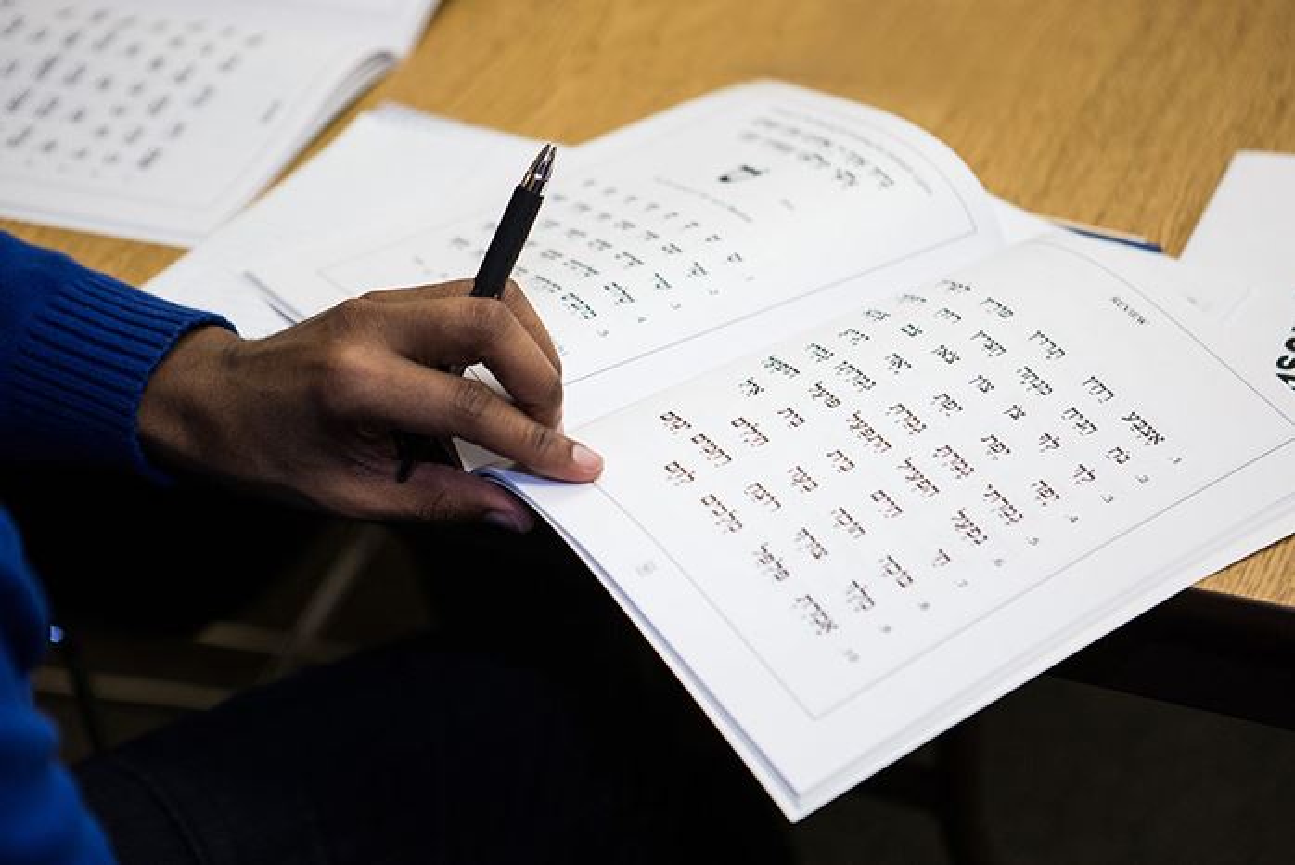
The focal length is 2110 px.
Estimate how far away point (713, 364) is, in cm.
78.9
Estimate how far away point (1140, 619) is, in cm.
71.2
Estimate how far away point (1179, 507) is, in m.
0.725
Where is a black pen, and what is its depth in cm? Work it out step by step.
Location: (487, 286)
Edge pixels: (405, 479), (550, 145)
Size in the image = √((550 - 405)² + (479 - 145)²) = 364 px
Actual size ≈ 13.0 cm
Depth = focal length · actual size / size in the image = 2110 · 13.0 / 364 = 75.4 cm
